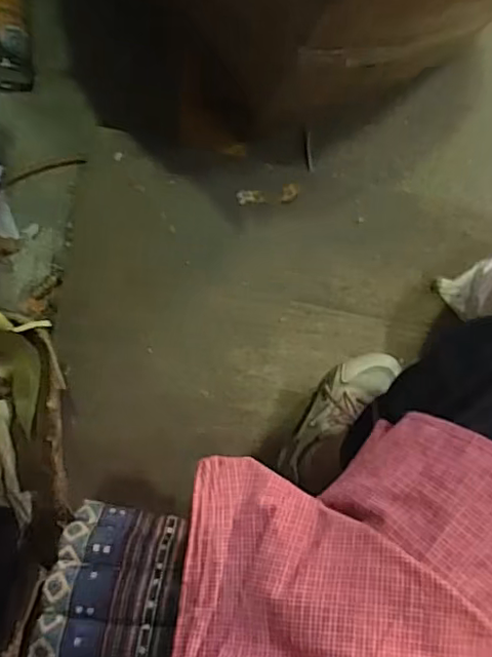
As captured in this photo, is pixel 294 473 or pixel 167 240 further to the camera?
pixel 167 240

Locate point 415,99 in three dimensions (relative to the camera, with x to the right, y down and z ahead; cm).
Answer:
(27.0, -36.2, 96.1)

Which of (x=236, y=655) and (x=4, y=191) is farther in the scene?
(x=4, y=191)

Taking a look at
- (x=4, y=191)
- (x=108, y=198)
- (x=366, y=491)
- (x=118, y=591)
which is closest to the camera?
(x=366, y=491)

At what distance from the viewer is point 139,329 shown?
2.623 feet

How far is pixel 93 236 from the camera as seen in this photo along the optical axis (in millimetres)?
790

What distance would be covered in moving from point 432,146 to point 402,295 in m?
0.303

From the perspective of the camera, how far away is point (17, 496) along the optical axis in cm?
68.8

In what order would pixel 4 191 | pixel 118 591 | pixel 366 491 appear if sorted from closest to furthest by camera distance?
pixel 366 491 < pixel 118 591 < pixel 4 191

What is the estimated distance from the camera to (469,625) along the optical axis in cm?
33.2

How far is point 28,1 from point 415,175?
63.5cm

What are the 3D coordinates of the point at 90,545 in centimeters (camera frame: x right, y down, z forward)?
(-12.0, 16.9, 47.0)

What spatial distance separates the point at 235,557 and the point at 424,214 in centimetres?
59.1

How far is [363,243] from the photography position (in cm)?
82.8

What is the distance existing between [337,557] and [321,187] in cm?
57.0

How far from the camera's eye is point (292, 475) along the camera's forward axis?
693 millimetres

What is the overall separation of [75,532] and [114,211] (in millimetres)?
445

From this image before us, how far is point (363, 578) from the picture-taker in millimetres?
352

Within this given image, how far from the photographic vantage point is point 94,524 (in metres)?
0.495

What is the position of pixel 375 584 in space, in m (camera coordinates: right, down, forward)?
(0.078, 0.153, 0.348)

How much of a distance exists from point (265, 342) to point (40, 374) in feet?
0.960

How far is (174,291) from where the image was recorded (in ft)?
2.651
